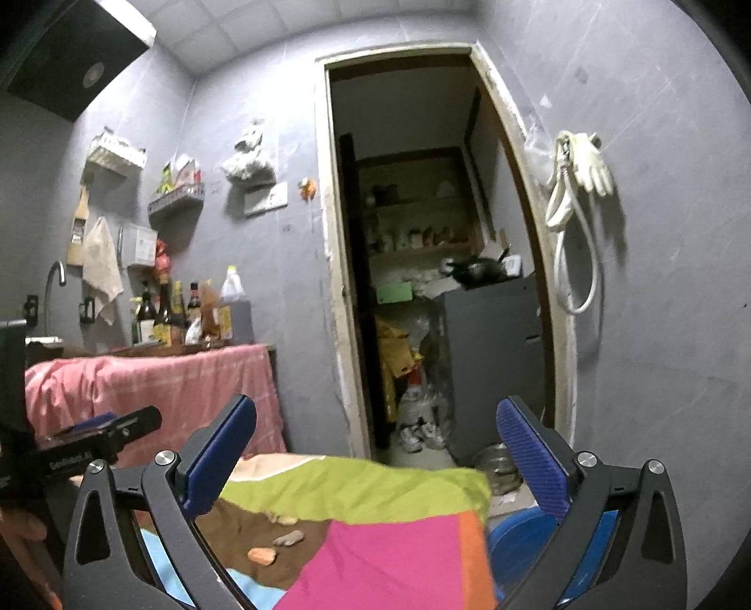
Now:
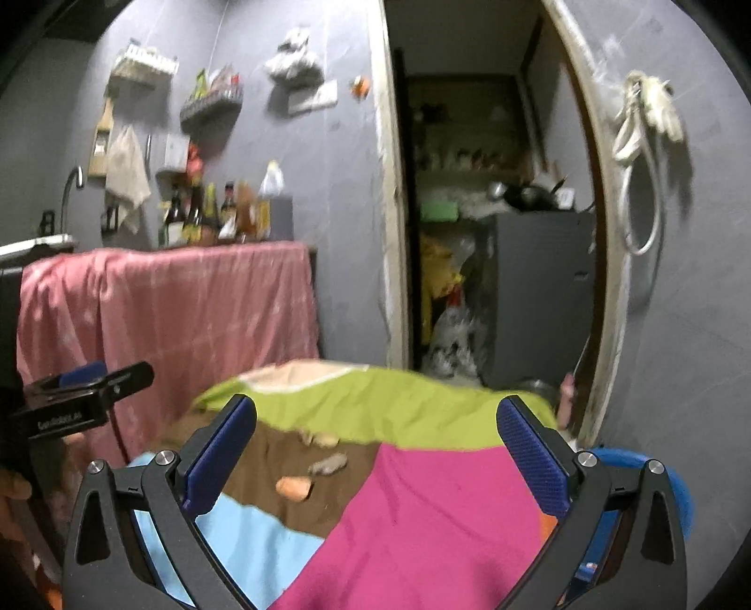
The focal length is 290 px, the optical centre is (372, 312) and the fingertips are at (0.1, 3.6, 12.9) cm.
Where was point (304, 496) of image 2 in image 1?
[270, 561]
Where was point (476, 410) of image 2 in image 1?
[414, 488]
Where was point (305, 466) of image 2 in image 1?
[271, 540]
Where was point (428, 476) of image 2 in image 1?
[369, 544]
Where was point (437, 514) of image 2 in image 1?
[376, 572]
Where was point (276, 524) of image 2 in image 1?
[249, 580]
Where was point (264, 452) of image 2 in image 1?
[238, 531]
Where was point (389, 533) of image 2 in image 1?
[336, 587]
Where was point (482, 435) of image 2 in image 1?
[417, 510]
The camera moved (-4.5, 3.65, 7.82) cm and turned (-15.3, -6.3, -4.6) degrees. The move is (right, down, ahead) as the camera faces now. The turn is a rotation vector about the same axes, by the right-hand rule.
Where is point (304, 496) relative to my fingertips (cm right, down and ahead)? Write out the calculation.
Same point in image 1: (270, 561)
Lens distortion: too large to triangulate
Depth by eye ~ 22.4 cm
Right of the camera ~ -6.3 cm
Down from the camera ~ 17.1 cm
From the fingertips = (right, down, depth) - fingertips = (-6.3, 17.1, 22.4) - (0.1, 3.6, 12.9) = (-6.4, 13.5, 9.5) cm
Is that point where the fingertips would close? no
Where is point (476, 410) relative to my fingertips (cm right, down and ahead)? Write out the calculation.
Same point in image 1: (414, 488)
Lens distortion: too large to triangulate
Depth by eye ~ 33.3 cm
Right of the camera ~ 13.1 cm
Down from the camera ~ 12.4 cm
From the fingertips = (right, down, depth) - fingertips = (13.1, 12.4, 33.3) - (0.1, 3.6, 12.9) = (13.0, 8.8, 20.4) cm
Is that point where the fingertips would close? no
